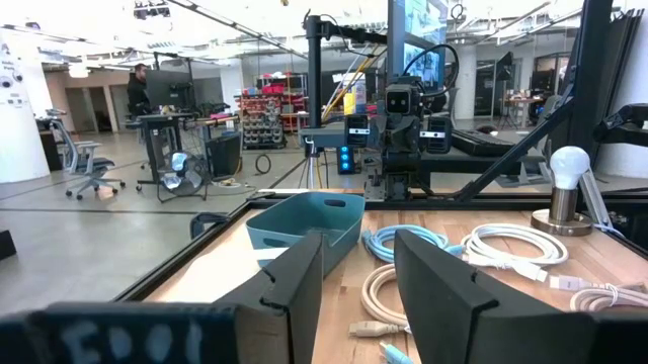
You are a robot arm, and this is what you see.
Tell me the distance from the camera to the spot at 381,230. 0.49 meters
What's the as-the-crow-flies distance from the spot at 381,230 to the spot at 319,137? 0.34 meters
Quick check: how far is the spot at 214,68 from the spot at 191,144? 1.26 meters
Quick one: depth of the spot at 319,137? 0.76 meters
Quick one: depth of the spot at 224,38? 4.31 meters
Can you tell me which is farther away, the spot at 191,144 or the spot at 114,73? The spot at 114,73
